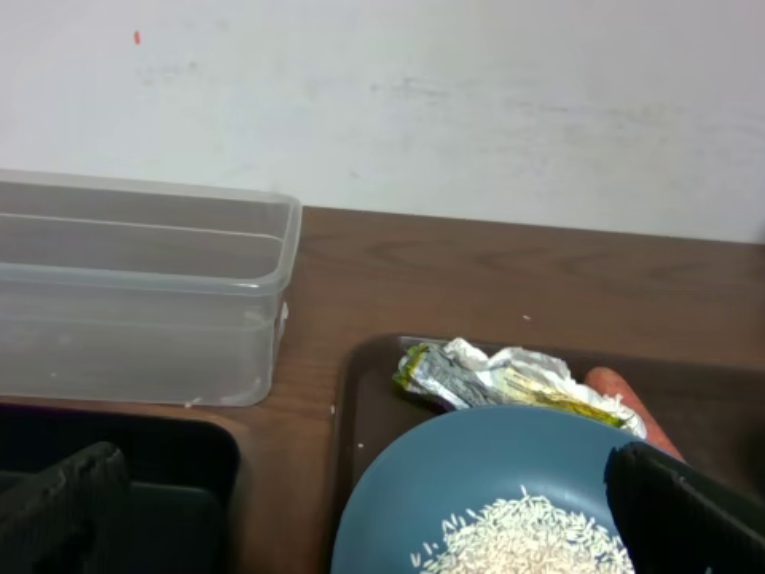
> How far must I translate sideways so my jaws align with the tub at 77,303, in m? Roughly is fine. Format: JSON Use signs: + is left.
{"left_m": 0.16}
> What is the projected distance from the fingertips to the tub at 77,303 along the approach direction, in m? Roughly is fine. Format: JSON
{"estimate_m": 0.18}
